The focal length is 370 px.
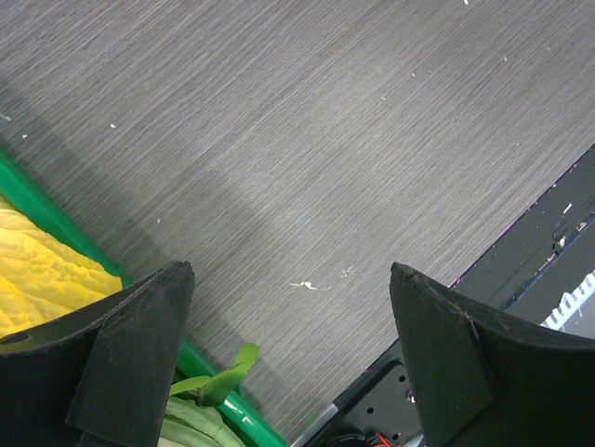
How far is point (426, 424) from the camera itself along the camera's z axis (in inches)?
4.30

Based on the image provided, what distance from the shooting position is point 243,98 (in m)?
0.276

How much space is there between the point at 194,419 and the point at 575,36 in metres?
0.456

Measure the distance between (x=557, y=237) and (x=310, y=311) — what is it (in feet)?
0.869

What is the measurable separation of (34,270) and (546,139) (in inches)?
16.46

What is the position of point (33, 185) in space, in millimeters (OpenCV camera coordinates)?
(-152, -23, 207)

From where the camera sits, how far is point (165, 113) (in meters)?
0.264

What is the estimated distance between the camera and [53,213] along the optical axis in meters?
0.199

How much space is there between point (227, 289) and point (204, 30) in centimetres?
19.4

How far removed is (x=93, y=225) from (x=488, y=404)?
0.871 feet

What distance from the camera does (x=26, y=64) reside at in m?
0.239

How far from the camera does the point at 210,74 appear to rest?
268 mm

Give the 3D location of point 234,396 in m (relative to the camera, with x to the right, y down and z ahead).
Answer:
(-0.041, 0.111, 0.236)

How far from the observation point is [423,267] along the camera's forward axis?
0.331 m

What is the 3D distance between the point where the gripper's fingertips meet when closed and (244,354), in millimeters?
90

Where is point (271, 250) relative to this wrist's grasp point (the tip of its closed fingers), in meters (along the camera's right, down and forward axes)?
(-0.018, 0.002, 0.145)

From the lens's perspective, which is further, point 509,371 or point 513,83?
point 513,83

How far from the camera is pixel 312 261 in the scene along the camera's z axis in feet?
0.999

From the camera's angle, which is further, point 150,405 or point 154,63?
point 154,63

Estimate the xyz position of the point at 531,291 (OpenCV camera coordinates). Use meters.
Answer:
(0.233, 0.066, 0.361)

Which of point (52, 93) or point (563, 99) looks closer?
point (52, 93)

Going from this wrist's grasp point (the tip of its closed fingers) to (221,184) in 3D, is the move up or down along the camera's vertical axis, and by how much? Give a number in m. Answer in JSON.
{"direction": "up", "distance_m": 0.049}

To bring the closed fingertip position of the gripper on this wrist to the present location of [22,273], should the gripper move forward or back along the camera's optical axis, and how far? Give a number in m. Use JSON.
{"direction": "forward", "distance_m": 0.020}

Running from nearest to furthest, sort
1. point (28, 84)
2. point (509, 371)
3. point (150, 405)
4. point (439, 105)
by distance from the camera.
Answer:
point (509, 371)
point (150, 405)
point (28, 84)
point (439, 105)

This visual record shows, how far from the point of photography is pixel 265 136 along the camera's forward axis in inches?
11.15

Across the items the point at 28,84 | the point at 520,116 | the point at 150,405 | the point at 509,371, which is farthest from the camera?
the point at 520,116

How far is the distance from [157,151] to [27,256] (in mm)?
117
